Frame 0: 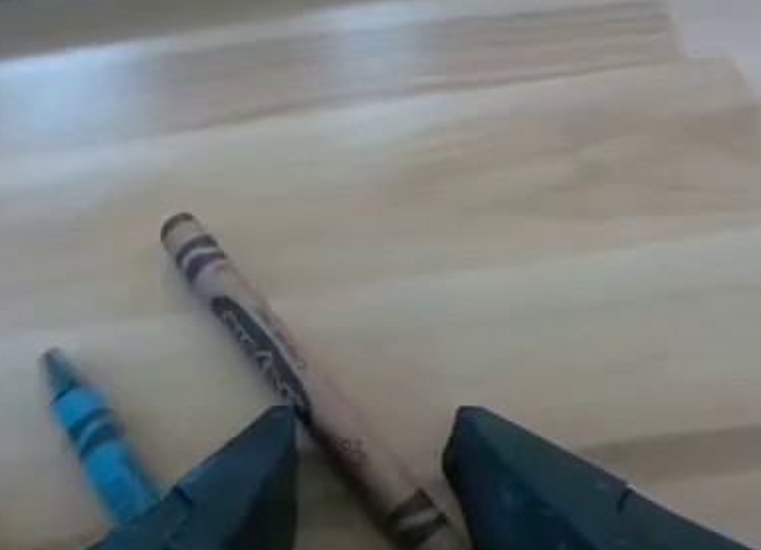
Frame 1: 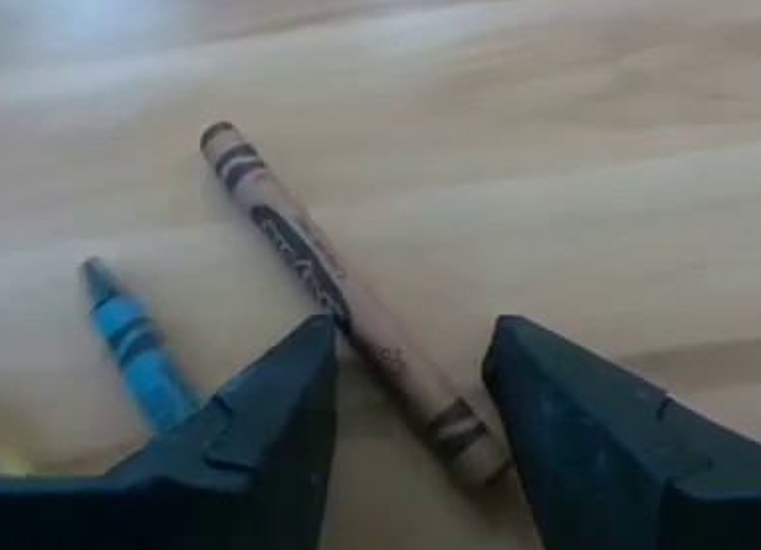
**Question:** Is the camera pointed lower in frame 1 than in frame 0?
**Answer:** Yes

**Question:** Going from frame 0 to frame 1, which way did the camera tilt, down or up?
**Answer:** Down

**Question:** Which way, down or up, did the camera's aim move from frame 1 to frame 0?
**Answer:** Up

